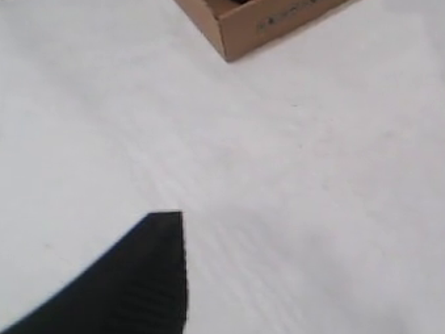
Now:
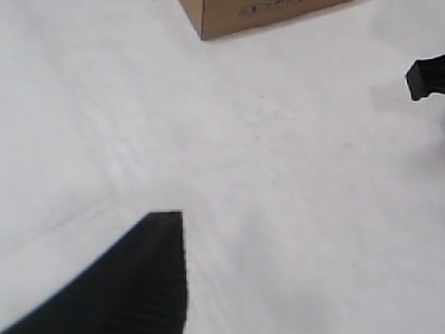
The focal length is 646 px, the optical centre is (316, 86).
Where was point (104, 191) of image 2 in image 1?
hidden
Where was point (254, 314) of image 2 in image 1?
[328, 319]
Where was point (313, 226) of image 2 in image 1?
[370, 221]
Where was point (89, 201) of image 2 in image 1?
hidden
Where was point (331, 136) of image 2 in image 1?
[371, 128]
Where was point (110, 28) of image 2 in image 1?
[139, 70]
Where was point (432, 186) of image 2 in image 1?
out of view
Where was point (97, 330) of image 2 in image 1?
on the gripper
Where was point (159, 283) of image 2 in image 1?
on the gripper
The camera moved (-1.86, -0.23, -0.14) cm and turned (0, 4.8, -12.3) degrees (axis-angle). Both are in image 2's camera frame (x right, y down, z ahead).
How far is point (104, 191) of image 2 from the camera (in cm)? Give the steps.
Match in image 1: hidden, so can't triangulate
Depth: about 43.5 cm
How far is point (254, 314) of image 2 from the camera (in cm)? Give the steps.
Match in image 1: (328, 319)
Lens distortion: small
With the camera's turn undone = (328, 319) rotated by (0, -4.8, 12.3) degrees = (224, 312)
Parallax in x = 224 - 254 = -30 px
Pixels from centre = 224 - 316 = -92 px
Depth = (focal length * move right - pixels from centre * move ahead) / parallax = (646 * (-1.86) - (-92) * (-0.14)) / (-30) = (-1201.56 - 12.88) / (-30) = -1214.44 / (-30) = 40.5 cm
